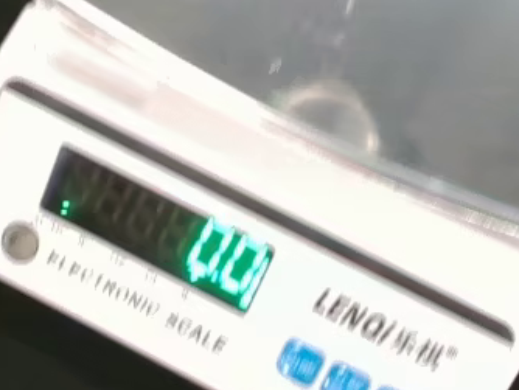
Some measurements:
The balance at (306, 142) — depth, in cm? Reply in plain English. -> The range from the camera to the balance at (306, 142) is 28.0cm.
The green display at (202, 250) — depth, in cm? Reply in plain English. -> The range from the camera to the green display at (202, 250) is 30.2cm.
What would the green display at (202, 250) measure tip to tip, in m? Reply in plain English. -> In real life, the green display at (202, 250) is about 0.076m long.
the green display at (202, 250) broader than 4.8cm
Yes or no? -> No
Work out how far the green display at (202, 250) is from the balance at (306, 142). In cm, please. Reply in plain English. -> The straight-line distance between the green display at (202, 250) and the balance at (306, 142) is 5.0cm.
